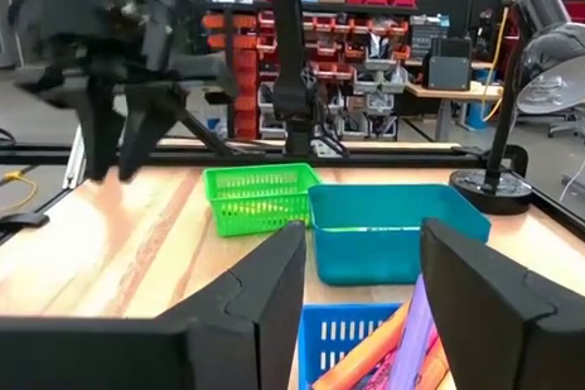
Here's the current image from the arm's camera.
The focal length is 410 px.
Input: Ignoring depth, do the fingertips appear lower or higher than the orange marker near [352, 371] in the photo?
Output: Higher.
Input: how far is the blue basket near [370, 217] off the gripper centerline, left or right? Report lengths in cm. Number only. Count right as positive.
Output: 5.3
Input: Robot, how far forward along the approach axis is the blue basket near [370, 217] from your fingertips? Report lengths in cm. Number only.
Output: 36.5
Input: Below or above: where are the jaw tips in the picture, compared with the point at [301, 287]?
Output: Above.
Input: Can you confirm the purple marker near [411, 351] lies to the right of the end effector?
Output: Yes.
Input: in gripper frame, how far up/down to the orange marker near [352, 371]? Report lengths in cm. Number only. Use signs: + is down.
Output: 15.8
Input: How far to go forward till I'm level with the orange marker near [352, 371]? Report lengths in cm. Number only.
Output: 10.0
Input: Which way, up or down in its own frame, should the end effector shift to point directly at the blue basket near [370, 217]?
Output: down
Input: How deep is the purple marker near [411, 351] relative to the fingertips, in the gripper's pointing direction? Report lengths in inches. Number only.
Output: 4.3
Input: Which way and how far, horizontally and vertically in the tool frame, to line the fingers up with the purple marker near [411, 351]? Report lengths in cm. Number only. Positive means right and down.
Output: 4.9, 15.0
